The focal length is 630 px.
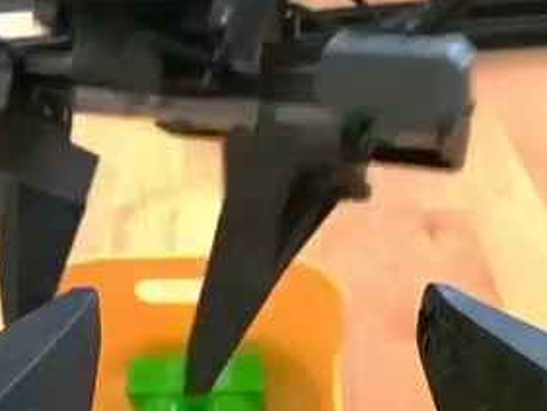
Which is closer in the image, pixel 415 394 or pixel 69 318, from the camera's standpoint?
pixel 69 318

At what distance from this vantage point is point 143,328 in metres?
0.299

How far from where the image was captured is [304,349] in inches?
11.60

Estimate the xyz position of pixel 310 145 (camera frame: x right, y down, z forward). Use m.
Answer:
(0.009, -0.015, 0.158)

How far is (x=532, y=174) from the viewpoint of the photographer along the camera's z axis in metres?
0.446

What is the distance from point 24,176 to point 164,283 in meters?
0.110

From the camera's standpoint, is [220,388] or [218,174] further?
[218,174]

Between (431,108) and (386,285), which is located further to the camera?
(386,285)

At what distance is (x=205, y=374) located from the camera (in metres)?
0.175

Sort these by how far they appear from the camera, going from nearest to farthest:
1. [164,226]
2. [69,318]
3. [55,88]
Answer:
[69,318]
[55,88]
[164,226]

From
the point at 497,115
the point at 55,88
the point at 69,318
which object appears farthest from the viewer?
the point at 497,115

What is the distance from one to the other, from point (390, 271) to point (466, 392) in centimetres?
29.1

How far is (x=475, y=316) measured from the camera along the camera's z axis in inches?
3.67

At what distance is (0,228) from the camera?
193mm

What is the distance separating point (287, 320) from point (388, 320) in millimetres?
85

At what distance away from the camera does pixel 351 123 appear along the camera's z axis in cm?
15.0

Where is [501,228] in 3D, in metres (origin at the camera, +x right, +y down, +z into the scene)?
(0.138, 0.015, 0.405)

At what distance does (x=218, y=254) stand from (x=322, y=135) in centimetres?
4.3

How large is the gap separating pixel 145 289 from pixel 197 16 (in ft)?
0.539

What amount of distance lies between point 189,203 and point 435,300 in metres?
0.347

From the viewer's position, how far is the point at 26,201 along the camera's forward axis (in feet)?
0.641

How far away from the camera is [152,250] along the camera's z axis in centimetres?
40.4

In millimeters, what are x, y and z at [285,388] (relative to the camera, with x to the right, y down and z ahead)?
(5, 88, 305)
